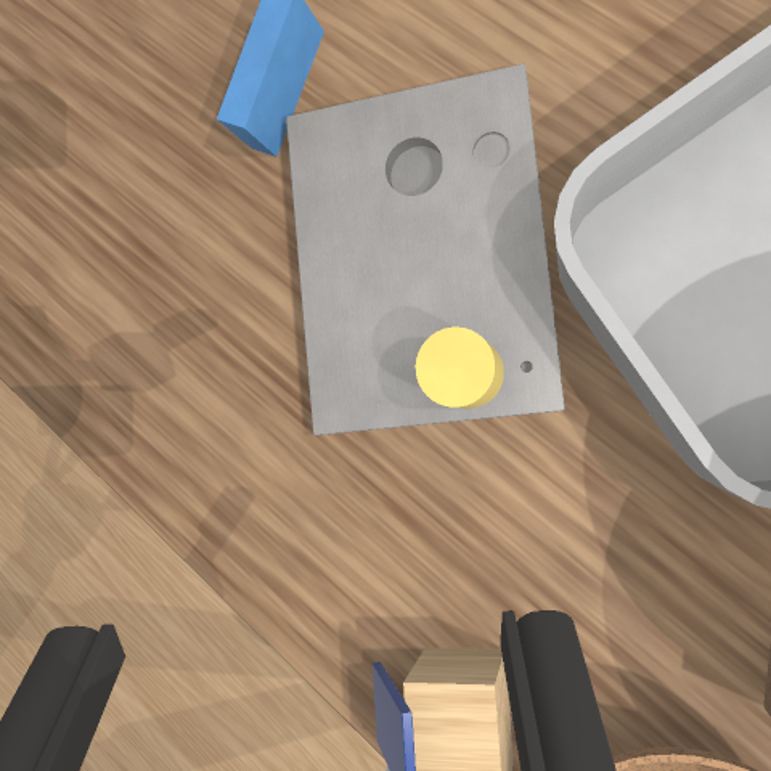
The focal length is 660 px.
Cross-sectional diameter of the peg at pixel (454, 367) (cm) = 4.1
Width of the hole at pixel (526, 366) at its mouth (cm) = 0.7
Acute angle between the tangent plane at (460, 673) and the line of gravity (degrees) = 0
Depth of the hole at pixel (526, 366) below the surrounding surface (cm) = 0.7
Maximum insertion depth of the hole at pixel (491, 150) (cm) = 0.3
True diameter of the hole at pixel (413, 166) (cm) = 3.6
